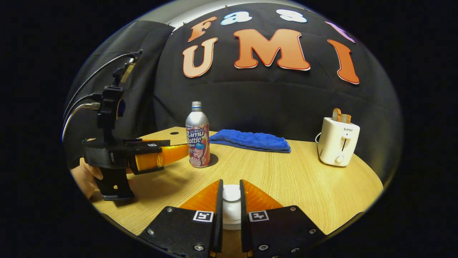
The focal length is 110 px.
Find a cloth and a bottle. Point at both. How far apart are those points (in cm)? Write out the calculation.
Cloth: pixel (259, 142), depth ~ 45.1 cm
Bottle: pixel (198, 135), depth ~ 28.1 cm
Difference across the image ~ 20.5 cm
Depth difference = 45.1 - 28.1 = 17.0 cm
Total distance = sqrt(difference across the image**2 + depth difference**2) = sqrt(20.5**2 + 17.0**2) = 26.6 cm
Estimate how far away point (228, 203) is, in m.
0.100
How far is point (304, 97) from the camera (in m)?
0.408
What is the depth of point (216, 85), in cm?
57.8
